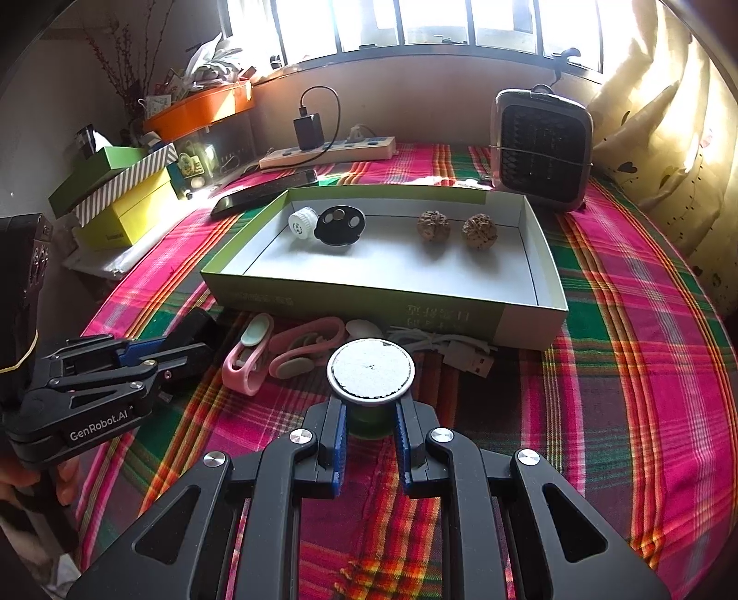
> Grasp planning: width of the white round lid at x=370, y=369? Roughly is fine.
approx. 0.03 m
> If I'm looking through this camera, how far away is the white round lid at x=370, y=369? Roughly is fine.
approx. 0.11 m
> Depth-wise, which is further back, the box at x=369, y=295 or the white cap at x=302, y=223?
the white cap
